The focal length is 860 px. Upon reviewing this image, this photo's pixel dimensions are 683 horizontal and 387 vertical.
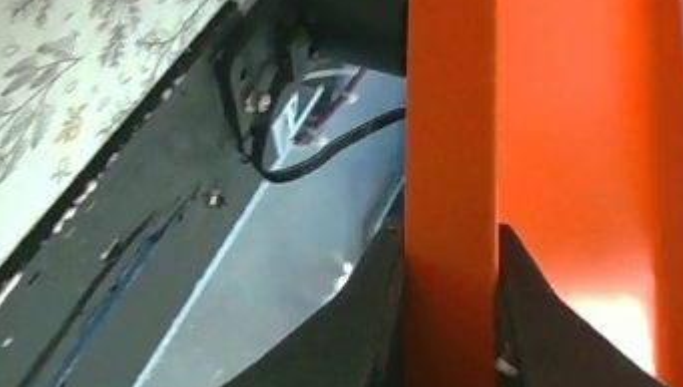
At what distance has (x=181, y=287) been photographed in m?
0.456

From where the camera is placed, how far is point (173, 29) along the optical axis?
0.386 m

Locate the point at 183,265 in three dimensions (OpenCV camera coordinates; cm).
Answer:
(-7.7, 3.5, 45.2)

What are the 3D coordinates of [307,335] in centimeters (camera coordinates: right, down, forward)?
(-0.3, 1.5, 9.6)

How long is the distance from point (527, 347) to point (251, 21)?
1.207 feet

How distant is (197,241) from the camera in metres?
0.460

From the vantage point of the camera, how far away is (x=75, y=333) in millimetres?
380

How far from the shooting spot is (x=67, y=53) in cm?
32.5

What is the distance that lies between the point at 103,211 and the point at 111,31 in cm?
7.7

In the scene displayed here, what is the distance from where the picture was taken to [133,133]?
37.9cm

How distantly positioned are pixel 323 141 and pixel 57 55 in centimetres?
27.1

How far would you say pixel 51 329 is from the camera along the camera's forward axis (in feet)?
1.196

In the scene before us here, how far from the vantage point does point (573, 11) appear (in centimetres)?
23.2

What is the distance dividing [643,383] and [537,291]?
1.17 inches

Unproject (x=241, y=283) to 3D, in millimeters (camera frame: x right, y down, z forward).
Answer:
(-56, 52, 526)

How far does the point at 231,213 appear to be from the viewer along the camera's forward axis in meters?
0.487

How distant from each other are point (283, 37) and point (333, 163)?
0.161 meters
